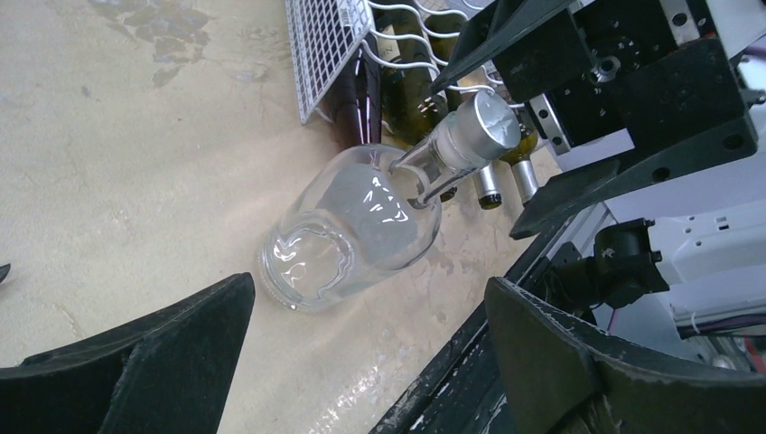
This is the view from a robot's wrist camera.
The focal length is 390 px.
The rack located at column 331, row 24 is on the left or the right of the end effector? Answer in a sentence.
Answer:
The answer is left.
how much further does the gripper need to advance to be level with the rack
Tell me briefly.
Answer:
Around 310 millimeters forward.
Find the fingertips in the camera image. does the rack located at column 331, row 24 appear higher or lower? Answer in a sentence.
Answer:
The rack located at column 331, row 24 is higher in the camera image.
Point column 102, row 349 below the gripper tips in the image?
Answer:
Yes.
